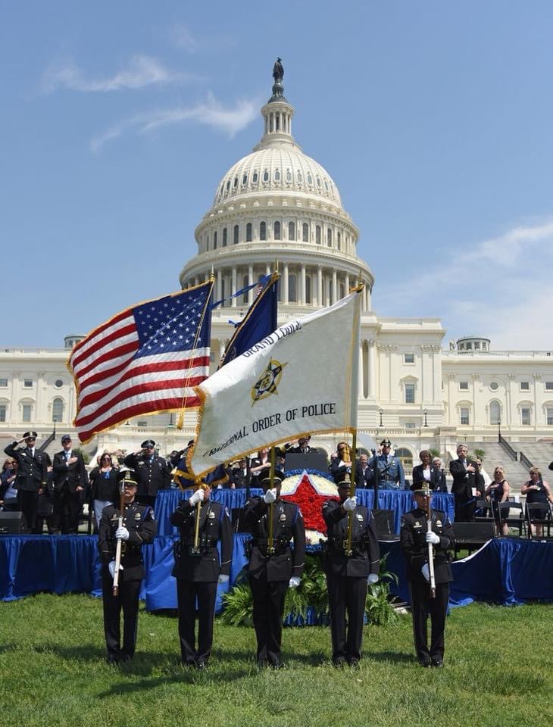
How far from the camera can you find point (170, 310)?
12758mm

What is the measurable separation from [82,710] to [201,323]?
658 centimetres

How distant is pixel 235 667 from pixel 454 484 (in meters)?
11.7

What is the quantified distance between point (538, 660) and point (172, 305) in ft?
23.4

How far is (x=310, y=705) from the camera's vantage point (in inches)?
295

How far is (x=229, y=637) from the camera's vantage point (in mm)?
10664

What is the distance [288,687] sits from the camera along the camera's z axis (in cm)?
800

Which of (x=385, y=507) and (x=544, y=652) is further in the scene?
(x=385, y=507)

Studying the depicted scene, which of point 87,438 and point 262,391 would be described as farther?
point 87,438

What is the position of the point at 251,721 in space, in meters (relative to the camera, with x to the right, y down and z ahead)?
(-0.22, 3.09, 7.11)

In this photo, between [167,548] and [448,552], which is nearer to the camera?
[448,552]

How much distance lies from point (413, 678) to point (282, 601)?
1.63 meters

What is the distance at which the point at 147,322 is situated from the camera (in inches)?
495

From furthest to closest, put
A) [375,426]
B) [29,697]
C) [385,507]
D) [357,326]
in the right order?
1. [375,426]
2. [385,507]
3. [357,326]
4. [29,697]

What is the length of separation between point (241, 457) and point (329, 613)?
11.6ft

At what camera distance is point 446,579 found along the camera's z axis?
9.47 meters

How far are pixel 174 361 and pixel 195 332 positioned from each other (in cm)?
56

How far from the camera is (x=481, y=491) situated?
19.5m

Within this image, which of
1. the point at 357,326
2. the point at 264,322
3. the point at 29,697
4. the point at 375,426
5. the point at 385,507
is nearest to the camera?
the point at 29,697

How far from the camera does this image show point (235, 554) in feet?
40.7

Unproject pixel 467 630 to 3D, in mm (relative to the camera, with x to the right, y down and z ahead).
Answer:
(2621, 3659, 11305)

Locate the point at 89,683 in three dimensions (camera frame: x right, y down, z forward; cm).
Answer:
(-188, 321, 827)

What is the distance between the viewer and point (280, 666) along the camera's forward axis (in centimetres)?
890
